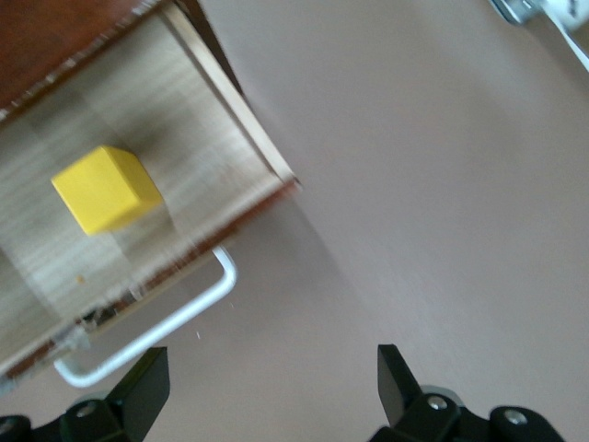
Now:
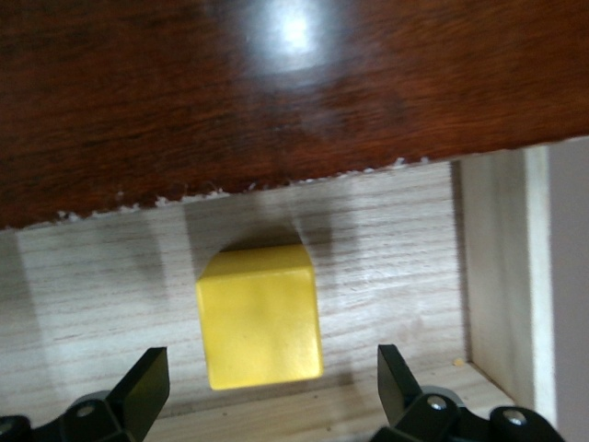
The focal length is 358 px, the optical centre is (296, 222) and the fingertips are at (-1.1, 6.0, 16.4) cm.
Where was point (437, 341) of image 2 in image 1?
[247, 174]
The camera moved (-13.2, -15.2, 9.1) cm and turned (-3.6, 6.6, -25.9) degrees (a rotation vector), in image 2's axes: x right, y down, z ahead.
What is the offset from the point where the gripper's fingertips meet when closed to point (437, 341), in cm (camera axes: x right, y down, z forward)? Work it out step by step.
In image 1: (247, 174)
Lens distortion: small
Without the rotation = (247, 174) rotated by (3.6, -6.6, 25.9) degrees = (237, 124)
Disparity in y = 124 - 341 = -217 px
Pixels from centre = 124 - 222 = -98 px
Depth = (focal length * move down - pixels from centre * move ahead) / disparity = (358 * (-15.2) - (-98) * 9.1) / (-217) = (-5441.6 - (-891.8)) / (-217) = -4549.8 / (-217) = 21.0 cm
Right of the camera = (x - centre x) * depth / focal length = (437 - 296) * 21.0 / 358 = 8.3 cm
Down from the camera = (y - centre y) * depth / focal length = (341 - 222) * 21.0 / 358 = 7.0 cm
From the fingertips = (right, down, depth) - fingertips = (8.3, 7.0, 21.0) - (-1.1, 6.0, 16.4) = (9.4, 1.0, 4.6) cm
Between the fingers? no
